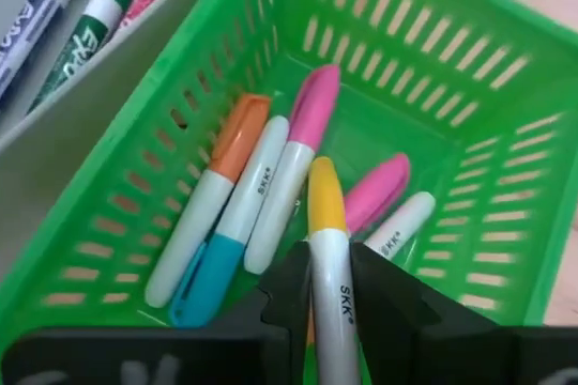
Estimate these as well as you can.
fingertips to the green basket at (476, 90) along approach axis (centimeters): 4
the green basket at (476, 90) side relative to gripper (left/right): right
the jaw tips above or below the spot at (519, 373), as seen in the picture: above
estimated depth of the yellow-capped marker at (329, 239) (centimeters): 10
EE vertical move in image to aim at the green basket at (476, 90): up
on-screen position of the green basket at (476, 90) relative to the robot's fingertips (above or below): above
